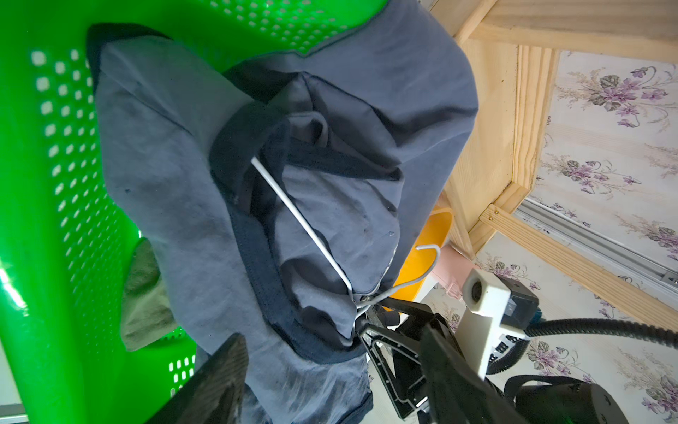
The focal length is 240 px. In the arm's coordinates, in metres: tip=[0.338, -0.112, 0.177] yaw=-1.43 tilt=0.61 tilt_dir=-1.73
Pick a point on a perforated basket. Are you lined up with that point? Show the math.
Perforated basket: at (69, 237)
Spot straight below the gripper: (268, 235)
Error right in the picture ≈ -0.079 m
Error up in the picture ≈ 0.026 m
Picture right, in the arm's axes = (cos(yaw), sin(yaw)) = (cos(-1.43), sin(-1.43)) = (0.140, -0.990)
Picture up, in the arm's axes = (-sin(yaw), cos(yaw)) = (0.990, 0.140)
Move = error right × picture right + error up × picture up = -0.079 × (0.140, -0.990) + 0.026 × (0.990, 0.140) = (0.015, 0.082) m
New position = tip + move = (0.338, -0.112) + (0.015, 0.082) = (0.353, -0.030) m
Distance to move = √(0.015² + 0.082²) = 0.083 m
Lined up (within 0.02 m)? 0.083 ≥ 0.02, so no
